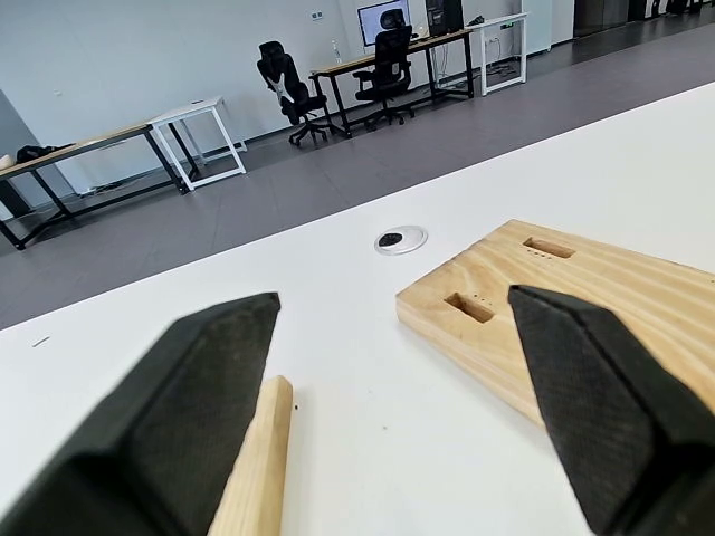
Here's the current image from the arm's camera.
- Distance of the loose wooden bar at (251, 470) relative to the spot at (148, 390) (cm)? Use a full sentence.
- Going straight from the spot at (148, 390) to the loose wooden bar at (251, 470) covers 14.8 cm.
- When you look at this picture and think about how far things are from the camera, which would you say is nearer, the loose wooden bar at (251, 470) or the spot at (555, 442)? Use a full sentence.
- Between the loose wooden bar at (251, 470) and the spot at (555, 442), the lens is nearest to the spot at (555, 442).
- Say how far the spot at (438, 414) is from the spot at (555, 442). Answer in cm. Use a full sentence.
- From the spot at (438, 414) to the spot at (555, 442) it is 13.0 cm.
- What is the depth value of the spot at (413, 440) (cm)? Use a full sentence.
- Seen from the camera, the spot at (413, 440) lies at a depth of 19.2 cm.
- Compute the norm of the vector from the spot at (73, 344) to the spot at (19, 357). Answer in cm. Use a full sentence.
- Going straight from the spot at (73, 344) to the spot at (19, 357) covers 6.9 cm.
- What distance separates the spot at (657, 209) from the camera (cm)? Use a full sentence.
- In this image, the depth of the spot at (657, 209) is roughly 32.1 cm.
